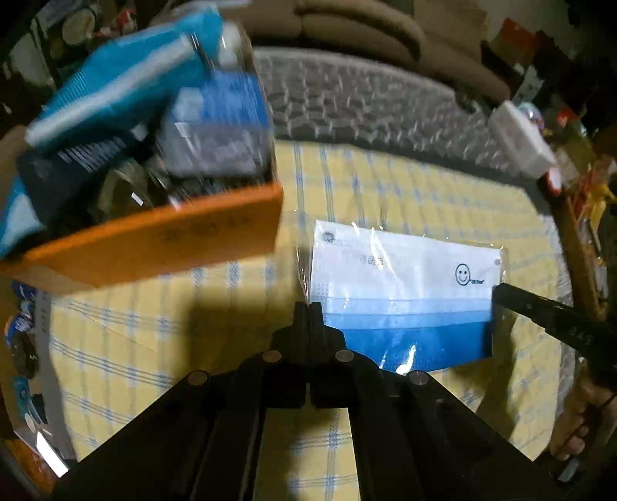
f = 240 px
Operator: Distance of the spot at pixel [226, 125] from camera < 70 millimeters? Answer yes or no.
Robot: No.
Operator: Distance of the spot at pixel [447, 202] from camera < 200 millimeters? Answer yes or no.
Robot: No.
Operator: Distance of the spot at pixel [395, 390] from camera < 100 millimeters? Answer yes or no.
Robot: Yes.
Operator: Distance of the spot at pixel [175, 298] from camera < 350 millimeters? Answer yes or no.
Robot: Yes.
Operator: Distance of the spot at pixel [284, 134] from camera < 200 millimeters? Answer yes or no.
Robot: No.
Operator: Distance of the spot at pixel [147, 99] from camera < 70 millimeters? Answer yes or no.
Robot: No.
